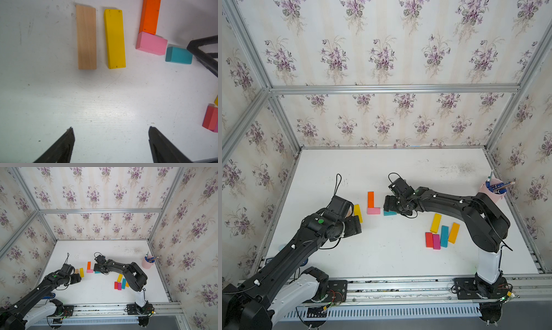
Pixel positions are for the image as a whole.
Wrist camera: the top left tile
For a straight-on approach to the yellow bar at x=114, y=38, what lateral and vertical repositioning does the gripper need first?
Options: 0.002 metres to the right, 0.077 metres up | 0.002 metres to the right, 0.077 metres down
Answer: 0.002 metres to the right, 0.077 metres up
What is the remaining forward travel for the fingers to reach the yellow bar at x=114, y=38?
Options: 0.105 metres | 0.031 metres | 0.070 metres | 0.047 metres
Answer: 0.105 metres
